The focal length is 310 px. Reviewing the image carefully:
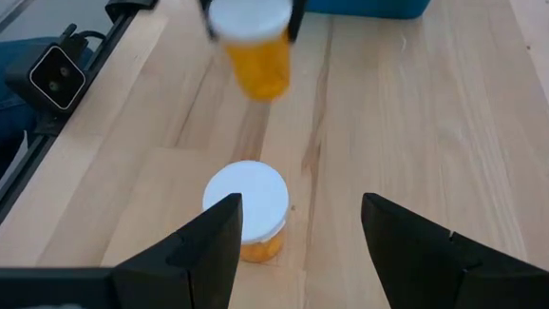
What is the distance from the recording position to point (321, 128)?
10.23 inches

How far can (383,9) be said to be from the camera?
0.320 metres

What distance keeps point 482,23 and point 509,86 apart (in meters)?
0.088

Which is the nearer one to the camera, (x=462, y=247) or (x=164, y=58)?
(x=462, y=247)

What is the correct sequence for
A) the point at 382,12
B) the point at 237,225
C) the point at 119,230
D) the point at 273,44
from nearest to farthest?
the point at 237,225, the point at 273,44, the point at 119,230, the point at 382,12

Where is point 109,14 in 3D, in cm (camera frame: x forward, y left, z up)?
(37.3, 20.3, 17.1)

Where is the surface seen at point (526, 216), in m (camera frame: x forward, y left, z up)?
(0.212, -0.174, -0.043)

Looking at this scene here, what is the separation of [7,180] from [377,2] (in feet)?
1.235

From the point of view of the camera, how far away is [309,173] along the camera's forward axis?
9.38 inches

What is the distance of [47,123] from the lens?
274 millimetres

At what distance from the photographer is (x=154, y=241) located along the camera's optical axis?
0.217 meters

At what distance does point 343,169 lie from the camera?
239 mm

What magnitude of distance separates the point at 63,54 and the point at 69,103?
4.2cm

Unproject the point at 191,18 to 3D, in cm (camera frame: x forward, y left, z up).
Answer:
(35.0, 9.5, 15.5)

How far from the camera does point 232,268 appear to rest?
0.089m

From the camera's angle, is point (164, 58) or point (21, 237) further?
point (164, 58)

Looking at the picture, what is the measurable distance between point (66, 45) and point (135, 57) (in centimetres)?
6.2

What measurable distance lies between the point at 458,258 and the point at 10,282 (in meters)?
0.072

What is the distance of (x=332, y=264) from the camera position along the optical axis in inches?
7.97

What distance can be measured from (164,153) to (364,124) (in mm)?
169

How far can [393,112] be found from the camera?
10.42 inches

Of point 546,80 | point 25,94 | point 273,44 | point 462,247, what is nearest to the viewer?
point 462,247

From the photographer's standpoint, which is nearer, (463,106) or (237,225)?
(237,225)
